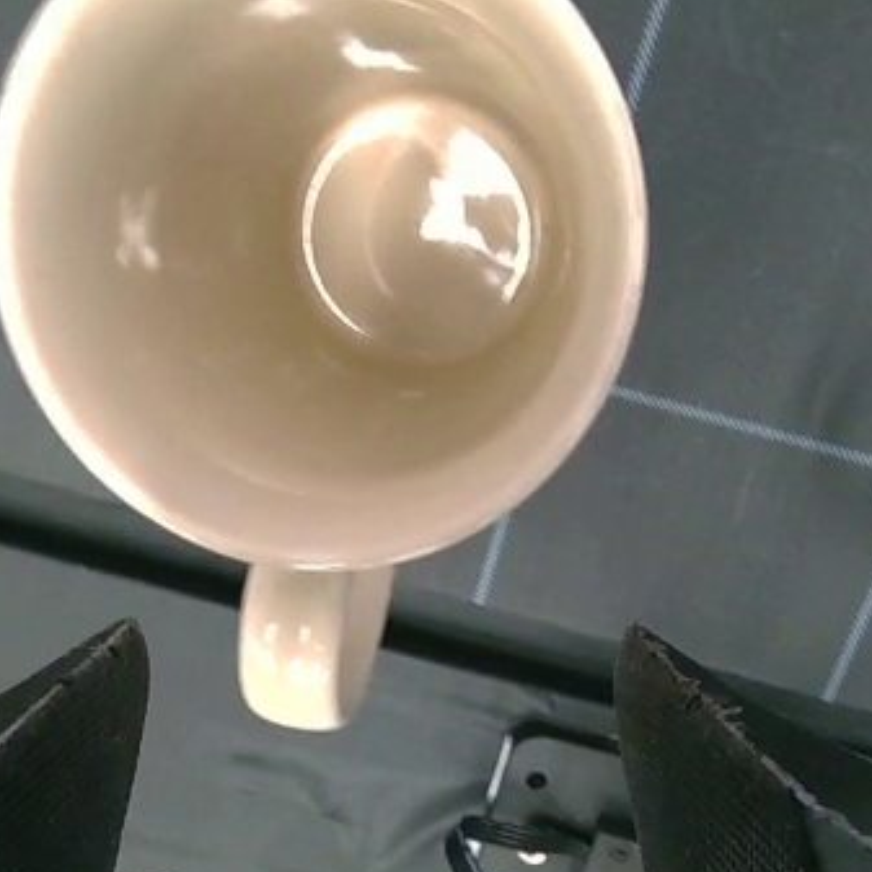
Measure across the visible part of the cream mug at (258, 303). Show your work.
True size: about 9.2 cm
Endpoints: (66, 440), (605, 59)
Apparent size = sqrt((605 - 66)^2 + (440 - 59)^2) = 660 px
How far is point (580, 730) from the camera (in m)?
0.302
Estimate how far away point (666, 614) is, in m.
0.290
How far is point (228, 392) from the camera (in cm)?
18.0
